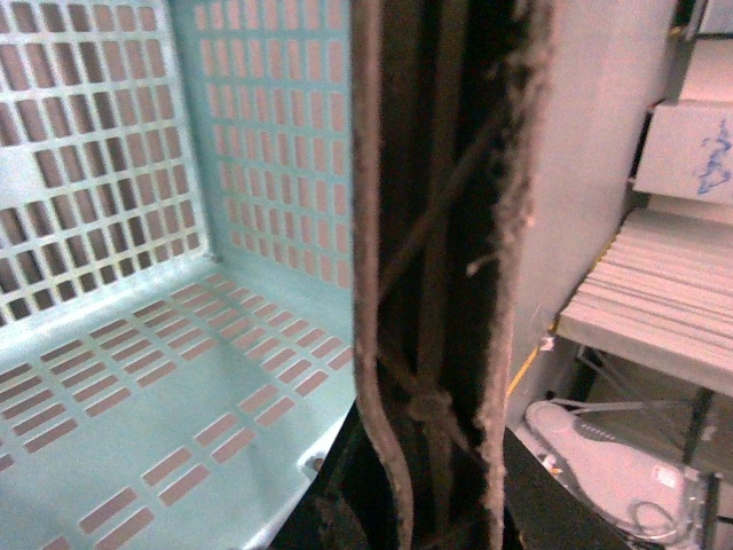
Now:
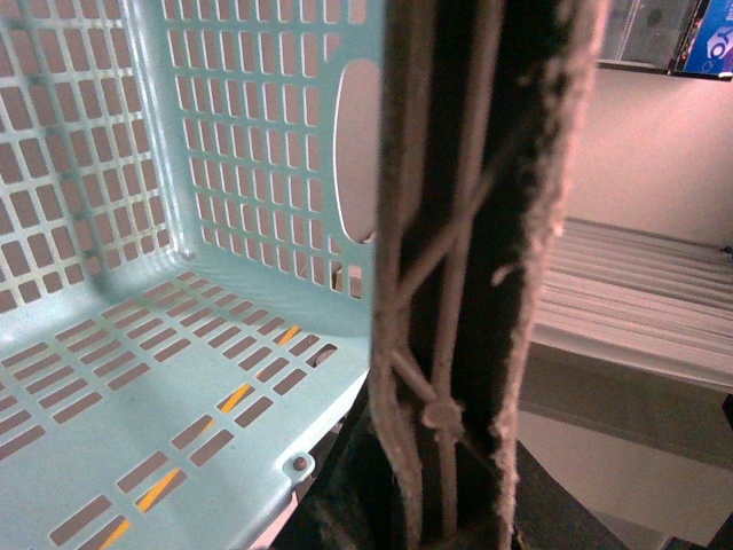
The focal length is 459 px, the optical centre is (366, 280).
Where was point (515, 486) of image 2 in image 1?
on the gripper
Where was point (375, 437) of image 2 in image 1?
on the gripper
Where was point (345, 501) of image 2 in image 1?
on the gripper
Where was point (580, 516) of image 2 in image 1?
on the gripper
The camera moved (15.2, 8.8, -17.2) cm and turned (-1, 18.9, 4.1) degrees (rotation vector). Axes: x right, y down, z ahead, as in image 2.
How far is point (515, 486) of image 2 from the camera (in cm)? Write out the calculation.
In image 1: it moves with the camera, so can't triangulate
Depth ~ 6.1 cm
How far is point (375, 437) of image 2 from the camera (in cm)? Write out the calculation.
In image 1: it moves with the camera, so can't triangulate
Depth ~ 6.8 cm
